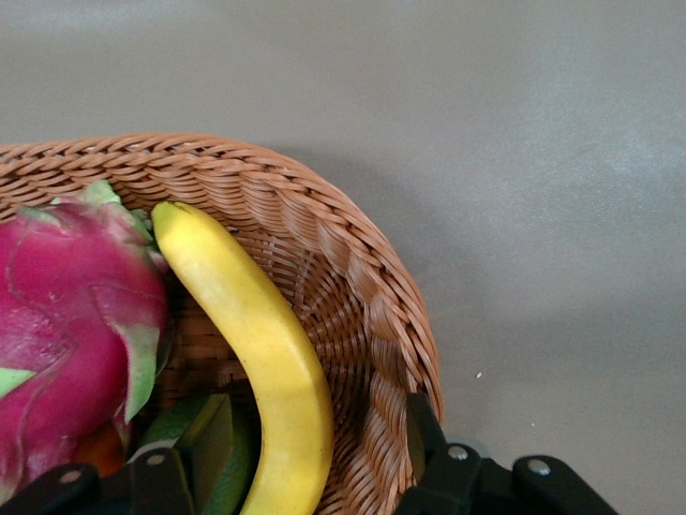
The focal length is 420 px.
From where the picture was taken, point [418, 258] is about 24.6 cm away.
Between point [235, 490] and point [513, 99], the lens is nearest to point [235, 490].
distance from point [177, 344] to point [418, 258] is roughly 15.4 cm
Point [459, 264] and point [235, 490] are 16.8 cm apart.
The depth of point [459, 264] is 24.3 cm.
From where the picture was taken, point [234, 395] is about 24.0 cm away.
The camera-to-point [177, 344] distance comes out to 24.9 cm.
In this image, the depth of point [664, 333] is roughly 22.9 cm.
